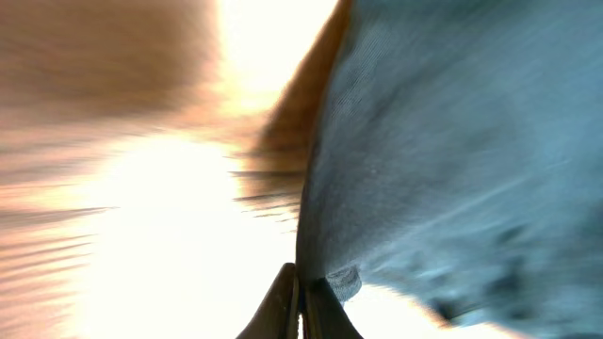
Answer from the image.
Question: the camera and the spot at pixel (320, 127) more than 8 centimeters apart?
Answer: Yep.

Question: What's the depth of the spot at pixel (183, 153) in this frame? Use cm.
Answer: Approx. 9.8 centimeters.

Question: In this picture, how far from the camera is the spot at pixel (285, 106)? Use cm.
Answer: Approx. 10.3 centimeters.

